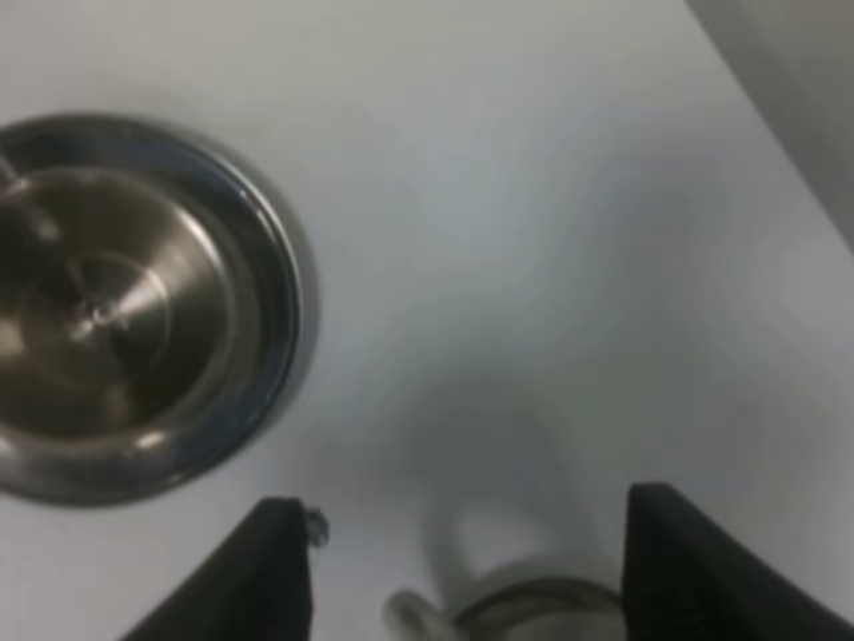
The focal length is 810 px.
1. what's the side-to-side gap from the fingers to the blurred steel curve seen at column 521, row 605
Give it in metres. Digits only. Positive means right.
+0.026
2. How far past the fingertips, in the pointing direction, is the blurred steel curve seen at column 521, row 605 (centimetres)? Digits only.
8.1
